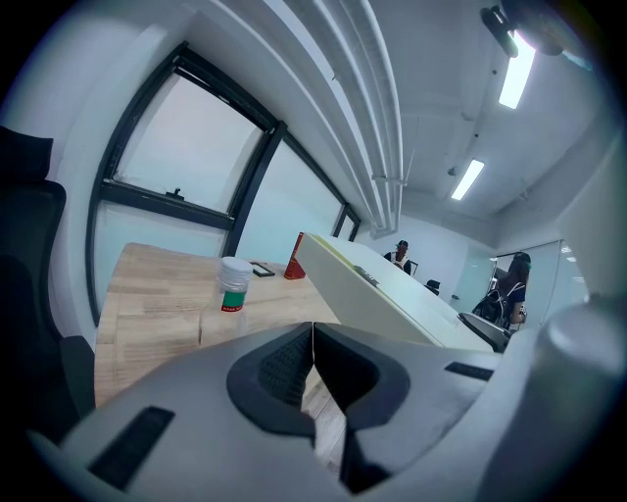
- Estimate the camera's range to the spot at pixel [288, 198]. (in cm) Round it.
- Close to 140 centimetres.
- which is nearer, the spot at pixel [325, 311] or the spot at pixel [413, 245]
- That would be the spot at pixel [325, 311].
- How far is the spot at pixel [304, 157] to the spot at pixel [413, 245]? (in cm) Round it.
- ~334 centimetres
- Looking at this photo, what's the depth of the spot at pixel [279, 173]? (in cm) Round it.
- The spot at pixel [279, 173] sits about 120 centimetres away.
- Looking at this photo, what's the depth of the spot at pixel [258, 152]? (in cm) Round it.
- About 94 centimetres from the camera.
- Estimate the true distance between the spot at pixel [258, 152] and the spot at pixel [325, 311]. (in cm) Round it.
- 113 centimetres or so.
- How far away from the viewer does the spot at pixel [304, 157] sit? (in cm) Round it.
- 131 centimetres from the camera.
